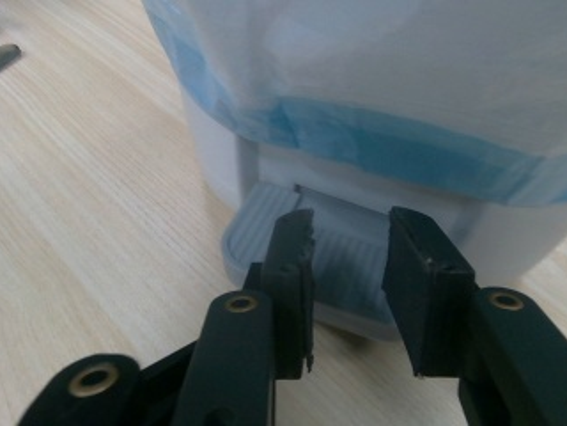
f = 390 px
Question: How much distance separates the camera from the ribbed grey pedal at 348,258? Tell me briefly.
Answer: 9.8 cm or so.

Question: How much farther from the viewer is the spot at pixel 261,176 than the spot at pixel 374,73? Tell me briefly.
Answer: About 6.9 cm.

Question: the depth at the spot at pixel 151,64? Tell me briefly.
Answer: I'd say 24.4 cm.

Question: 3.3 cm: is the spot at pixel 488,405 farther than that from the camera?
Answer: yes

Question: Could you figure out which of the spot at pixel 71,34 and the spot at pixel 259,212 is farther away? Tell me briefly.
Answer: The spot at pixel 71,34 is the farther one.

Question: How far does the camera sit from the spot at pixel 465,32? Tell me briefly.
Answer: About 5.9 cm from the camera.

